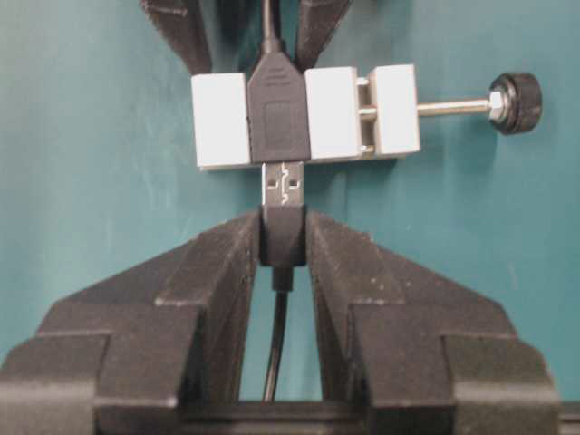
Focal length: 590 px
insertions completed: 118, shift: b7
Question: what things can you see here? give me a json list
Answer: ["usb plug", "black connector", "black cable", "white clamp", "metal rod", "knob", "black gripper fingers", "green surface"]

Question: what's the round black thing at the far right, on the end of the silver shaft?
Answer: it's a knob for turning the screw on the clamp.

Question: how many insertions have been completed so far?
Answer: 118 insertions have been completed.

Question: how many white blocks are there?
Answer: there are three white blocks.

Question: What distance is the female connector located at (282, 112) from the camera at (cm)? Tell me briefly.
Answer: Depth: 16.7 cm.

